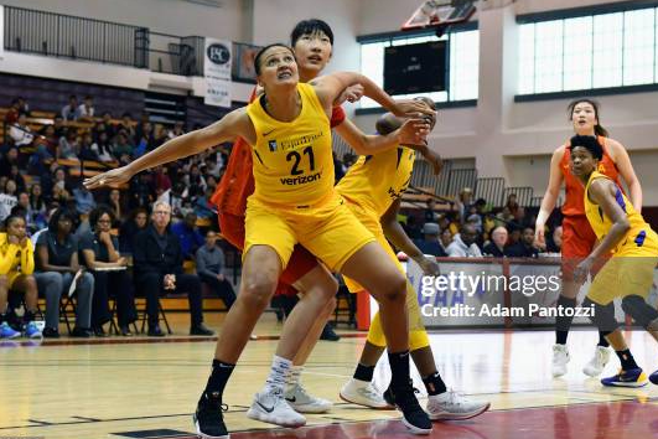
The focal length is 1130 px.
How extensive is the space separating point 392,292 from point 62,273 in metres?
8.21

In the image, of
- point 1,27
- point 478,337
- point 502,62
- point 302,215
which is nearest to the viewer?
point 302,215

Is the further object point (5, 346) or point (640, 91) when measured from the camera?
point (640, 91)

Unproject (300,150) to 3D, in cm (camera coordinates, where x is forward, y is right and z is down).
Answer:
(513, -13, -31)

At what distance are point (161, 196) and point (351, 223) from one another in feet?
48.8

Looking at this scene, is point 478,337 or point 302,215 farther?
point 478,337

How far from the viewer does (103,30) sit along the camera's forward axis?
1032 inches

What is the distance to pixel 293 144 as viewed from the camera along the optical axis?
5.11 metres

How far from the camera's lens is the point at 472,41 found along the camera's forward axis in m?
28.6

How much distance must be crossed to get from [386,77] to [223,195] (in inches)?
849

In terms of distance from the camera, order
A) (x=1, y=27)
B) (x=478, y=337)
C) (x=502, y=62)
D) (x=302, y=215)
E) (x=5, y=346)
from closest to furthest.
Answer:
(x=302, y=215)
(x=5, y=346)
(x=478, y=337)
(x=1, y=27)
(x=502, y=62)

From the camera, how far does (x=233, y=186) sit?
5.64m

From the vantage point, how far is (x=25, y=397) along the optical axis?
6.59 metres

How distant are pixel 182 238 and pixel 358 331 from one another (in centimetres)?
288

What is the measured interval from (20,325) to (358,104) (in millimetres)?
19447

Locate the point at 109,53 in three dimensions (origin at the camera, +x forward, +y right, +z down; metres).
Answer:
(26.26, -5.09, -3.84)

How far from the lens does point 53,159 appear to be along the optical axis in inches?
852

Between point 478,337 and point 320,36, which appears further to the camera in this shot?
point 478,337

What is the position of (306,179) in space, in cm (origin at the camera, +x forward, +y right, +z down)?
(518, -10, -18)

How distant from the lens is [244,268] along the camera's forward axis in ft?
16.8

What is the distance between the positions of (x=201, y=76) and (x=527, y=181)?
8.33 metres

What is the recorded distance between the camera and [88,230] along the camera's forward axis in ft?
42.7

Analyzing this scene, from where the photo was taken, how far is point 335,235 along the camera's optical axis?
5.22 m
